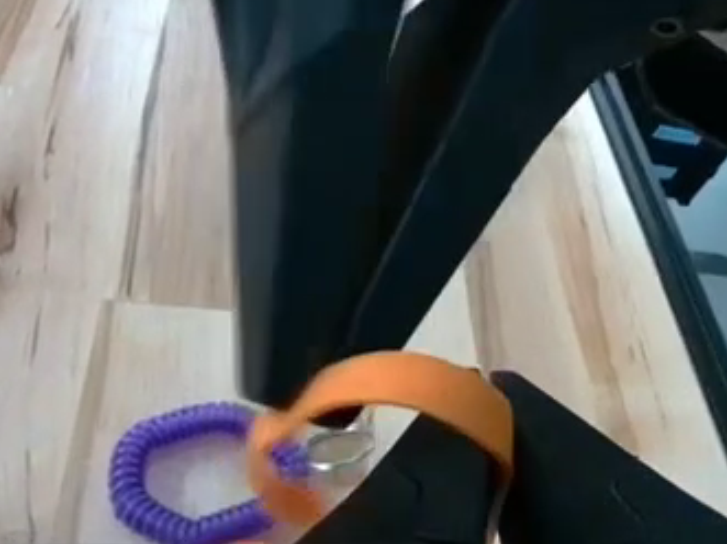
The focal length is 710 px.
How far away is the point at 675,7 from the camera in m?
0.09

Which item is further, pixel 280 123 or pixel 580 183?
pixel 580 183

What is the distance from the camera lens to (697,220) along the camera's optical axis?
1798 mm

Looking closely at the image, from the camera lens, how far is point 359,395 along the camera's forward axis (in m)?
0.08

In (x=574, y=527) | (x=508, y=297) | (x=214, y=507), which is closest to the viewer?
(x=574, y=527)

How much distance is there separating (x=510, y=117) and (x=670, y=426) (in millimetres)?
216

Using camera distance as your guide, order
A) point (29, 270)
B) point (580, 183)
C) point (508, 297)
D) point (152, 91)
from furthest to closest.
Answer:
point (580, 183), point (152, 91), point (508, 297), point (29, 270)

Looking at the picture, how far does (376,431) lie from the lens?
0.766 ft

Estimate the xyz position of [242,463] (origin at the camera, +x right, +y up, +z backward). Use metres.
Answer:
(-0.036, -0.059, -0.219)

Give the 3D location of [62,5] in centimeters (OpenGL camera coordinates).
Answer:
(-13.7, 12.2, -34.0)

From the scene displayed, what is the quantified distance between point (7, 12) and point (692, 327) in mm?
331

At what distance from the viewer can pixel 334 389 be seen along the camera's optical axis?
0.08 m

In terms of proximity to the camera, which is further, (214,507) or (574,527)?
(214,507)

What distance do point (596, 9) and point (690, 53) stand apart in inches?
2.62

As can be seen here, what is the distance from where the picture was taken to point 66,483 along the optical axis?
20.5cm

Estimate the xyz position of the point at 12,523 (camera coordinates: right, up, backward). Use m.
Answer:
(-0.094, -0.068, -0.196)

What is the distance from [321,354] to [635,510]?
3.8 centimetres

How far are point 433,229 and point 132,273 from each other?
7.57 inches

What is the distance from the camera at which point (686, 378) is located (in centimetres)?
27.7

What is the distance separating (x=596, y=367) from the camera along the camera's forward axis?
0.890ft

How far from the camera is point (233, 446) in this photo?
0.727 ft

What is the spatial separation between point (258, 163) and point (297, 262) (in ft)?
0.04

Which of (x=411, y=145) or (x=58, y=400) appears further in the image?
(x=58, y=400)
